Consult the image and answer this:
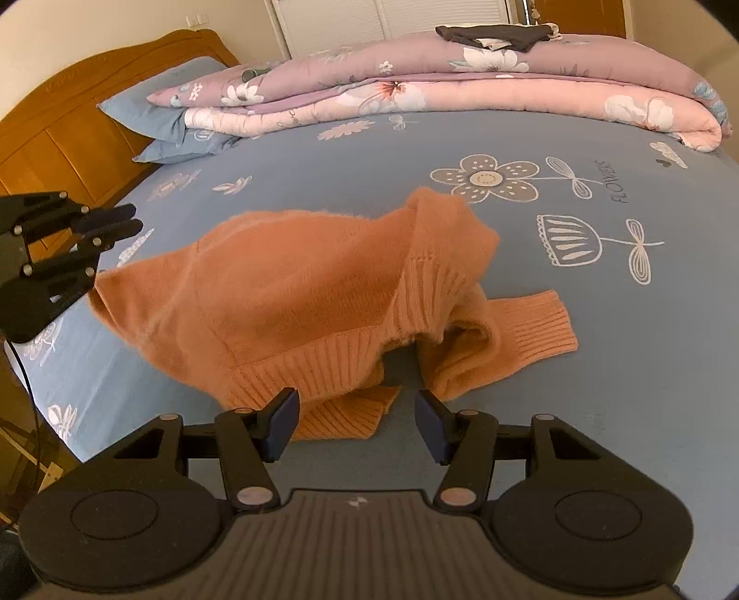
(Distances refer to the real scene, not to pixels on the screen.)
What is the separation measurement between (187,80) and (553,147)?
4.473 ft

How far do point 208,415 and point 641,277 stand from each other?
0.475 meters

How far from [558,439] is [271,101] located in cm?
107.4

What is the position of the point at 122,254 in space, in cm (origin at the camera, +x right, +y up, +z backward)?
(-55.5, 14.3, -64.8)

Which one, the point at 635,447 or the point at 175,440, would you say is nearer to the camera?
the point at 175,440

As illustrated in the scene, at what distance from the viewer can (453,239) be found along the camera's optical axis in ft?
0.656

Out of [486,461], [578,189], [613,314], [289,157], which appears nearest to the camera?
[486,461]

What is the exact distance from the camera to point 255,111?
88.5 centimetres

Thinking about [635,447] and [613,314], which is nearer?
[635,447]

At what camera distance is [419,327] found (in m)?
0.190

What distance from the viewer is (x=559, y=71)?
0.536 metres

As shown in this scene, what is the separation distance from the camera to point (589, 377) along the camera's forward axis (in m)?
0.241

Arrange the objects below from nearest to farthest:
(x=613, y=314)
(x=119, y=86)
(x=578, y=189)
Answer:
(x=613, y=314)
(x=578, y=189)
(x=119, y=86)

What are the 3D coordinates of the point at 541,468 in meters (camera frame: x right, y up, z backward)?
(0.038, -0.033, -0.063)

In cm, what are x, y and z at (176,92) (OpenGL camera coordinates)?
(-64.6, 77.4, -88.1)

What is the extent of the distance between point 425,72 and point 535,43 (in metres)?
0.281

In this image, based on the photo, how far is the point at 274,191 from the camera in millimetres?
604

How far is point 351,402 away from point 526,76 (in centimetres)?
77.7

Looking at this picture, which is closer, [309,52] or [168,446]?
[168,446]

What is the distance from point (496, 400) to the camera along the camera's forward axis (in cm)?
25.5

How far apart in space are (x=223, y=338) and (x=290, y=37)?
2.537 meters

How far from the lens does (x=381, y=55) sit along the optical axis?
2.195ft

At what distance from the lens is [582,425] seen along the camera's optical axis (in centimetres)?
21.9
